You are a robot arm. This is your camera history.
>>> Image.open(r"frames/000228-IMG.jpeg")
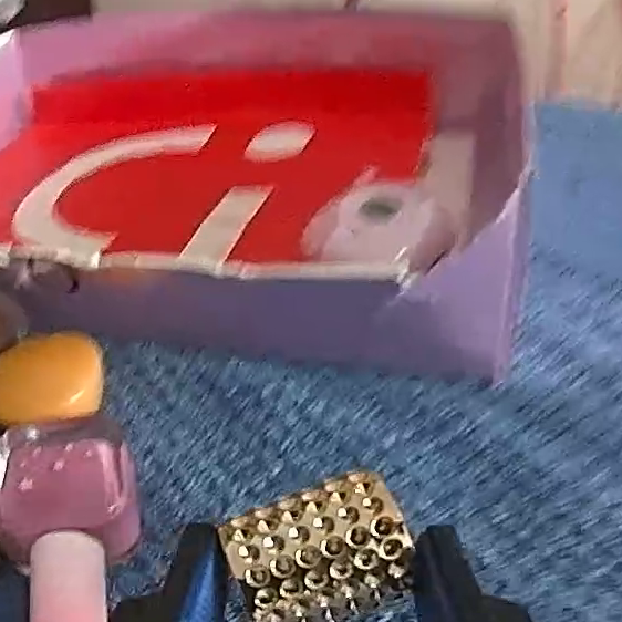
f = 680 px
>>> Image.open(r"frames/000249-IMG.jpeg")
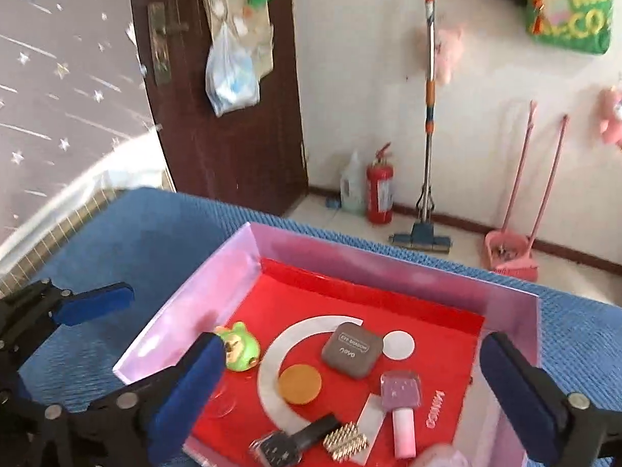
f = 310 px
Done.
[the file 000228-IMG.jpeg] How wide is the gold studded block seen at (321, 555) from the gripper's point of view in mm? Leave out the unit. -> 29
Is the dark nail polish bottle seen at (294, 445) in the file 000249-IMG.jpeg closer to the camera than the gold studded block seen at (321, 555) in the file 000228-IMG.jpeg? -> No.
